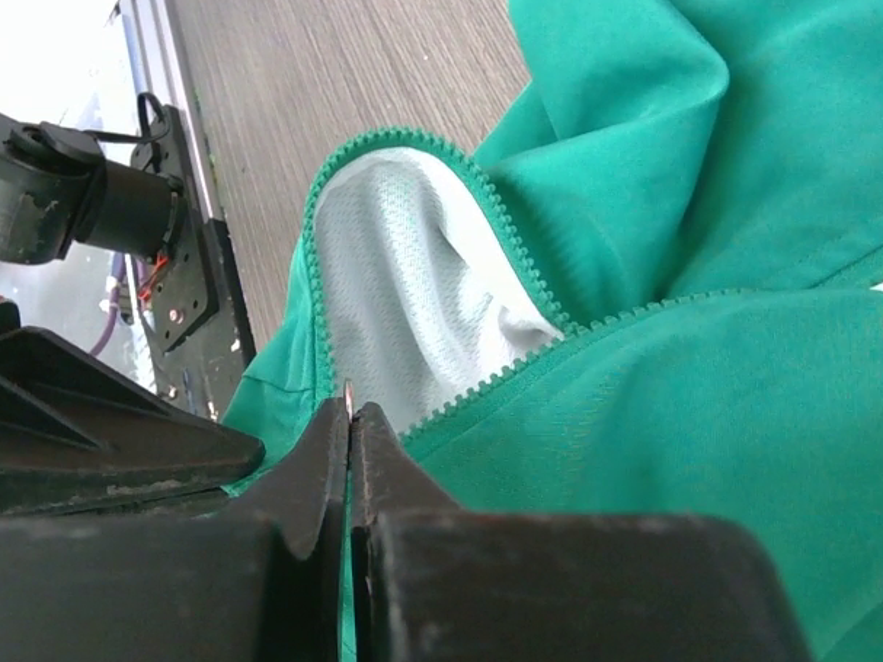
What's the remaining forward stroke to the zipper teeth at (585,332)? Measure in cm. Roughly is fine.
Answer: 2 cm in the pointing direction.
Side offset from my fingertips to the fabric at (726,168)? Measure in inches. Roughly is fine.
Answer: That's 4 in to the right.
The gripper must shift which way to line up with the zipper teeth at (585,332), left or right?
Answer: Right, judging by the image.
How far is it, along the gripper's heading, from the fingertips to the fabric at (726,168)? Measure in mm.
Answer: Around 60 mm forward.
